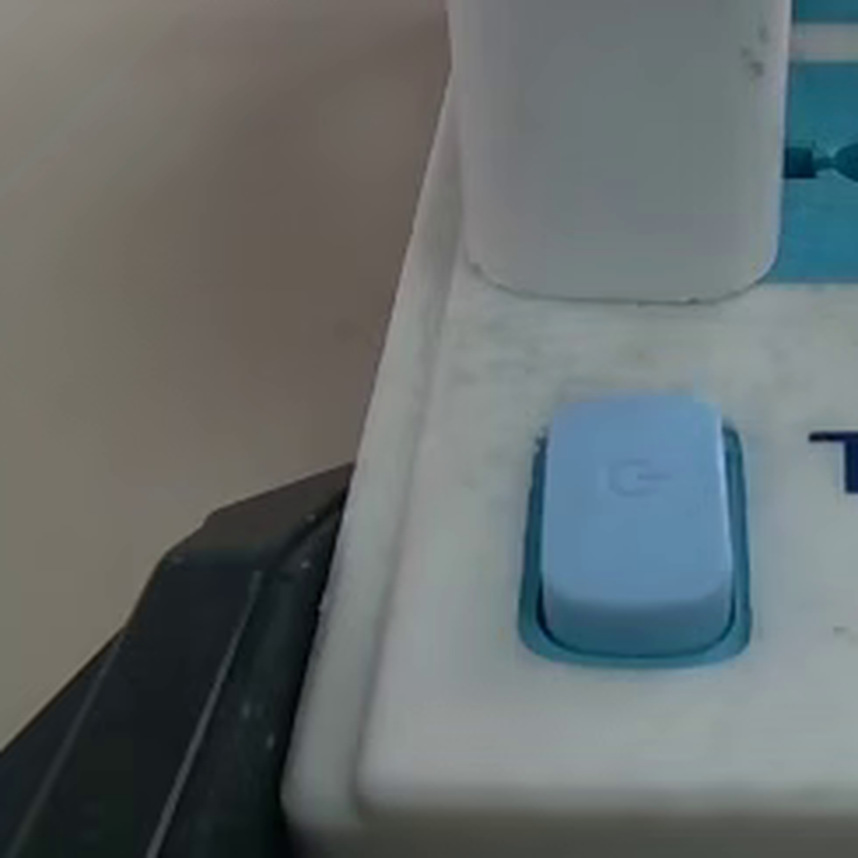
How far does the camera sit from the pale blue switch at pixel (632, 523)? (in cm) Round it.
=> The range from the camera to the pale blue switch at pixel (632, 523) is 8cm.
